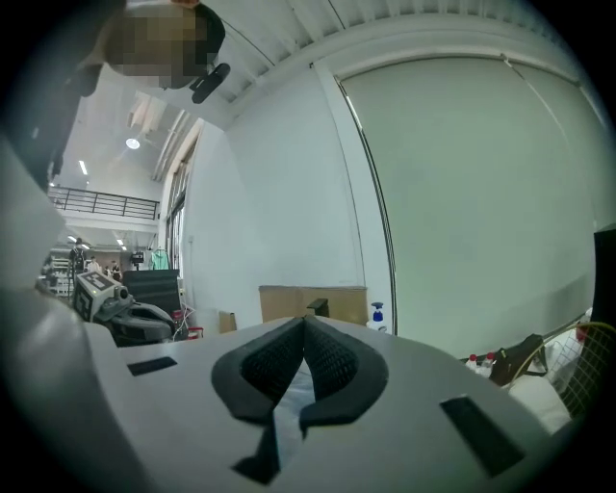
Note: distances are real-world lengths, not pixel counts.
1. Between point (427,245) and point (405,190), how far is it? Tell me briefly.
Just about 297 millimeters.
2. Distance of point (364,246) from the lens? Tell me briefly.
It's roughly 555 millimeters from the lens.
3. Which has the larger distance to the camera, point (299,128) or point (405,190)? Tell me briefly.
point (299,128)
4. what is distance of point (357,174) to the camera
Tell me briefly.
I'd say 577 millimeters.
5. From this vantage point, how far off is point (427,245)? Tell me briefly.
About 586 millimeters.
